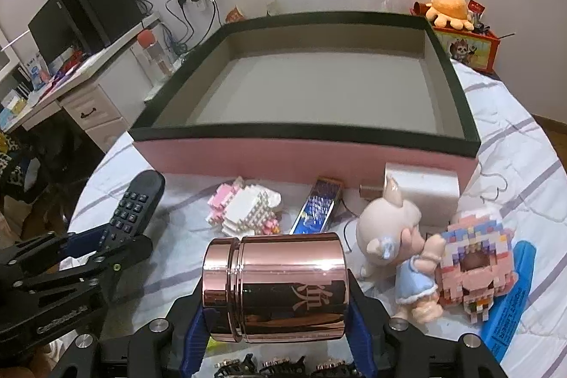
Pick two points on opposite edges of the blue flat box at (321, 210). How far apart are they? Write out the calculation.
Real size ~ 2.0 cm
Edges: (305, 202), (331, 215)
Apparent size = sqrt((331 - 305)**2 + (215 - 202)**2) = 29 px
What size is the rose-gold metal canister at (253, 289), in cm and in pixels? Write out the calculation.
Real size ~ 5.1 cm
Edges: (202, 292), (348, 285)
Apparent size = sqrt((348 - 202)**2 + (292 - 285)**2) = 146 px
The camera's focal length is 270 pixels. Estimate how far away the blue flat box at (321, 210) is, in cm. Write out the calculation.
Distance = focal length * real size / apparent size = 270 * 2.0 / 29 = 18.6 cm
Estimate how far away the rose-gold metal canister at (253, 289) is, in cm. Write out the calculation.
Distance = focal length * real size / apparent size = 270 * 5.1 / 146 = 9.4 cm
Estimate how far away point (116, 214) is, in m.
0.191
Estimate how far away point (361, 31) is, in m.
0.273
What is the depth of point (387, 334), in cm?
7.1
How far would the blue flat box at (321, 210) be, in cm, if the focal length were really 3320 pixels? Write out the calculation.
Distance = focal length * real size / apparent size = 3320 * 2.0 / 29 = 229.0 cm
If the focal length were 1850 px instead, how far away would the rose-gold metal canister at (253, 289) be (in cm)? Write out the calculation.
Distance = focal length * real size / apparent size = 1850 * 5.1 / 146 = 64.6 cm
